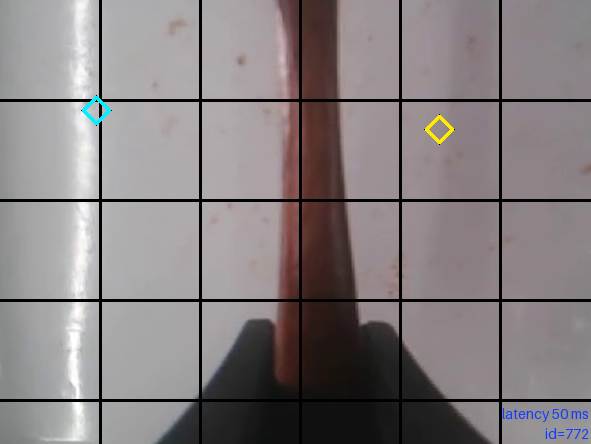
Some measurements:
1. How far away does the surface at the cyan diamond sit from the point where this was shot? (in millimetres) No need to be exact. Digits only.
166
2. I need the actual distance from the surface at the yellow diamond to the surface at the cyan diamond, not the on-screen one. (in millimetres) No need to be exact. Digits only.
84
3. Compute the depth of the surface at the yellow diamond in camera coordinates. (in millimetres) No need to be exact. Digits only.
159
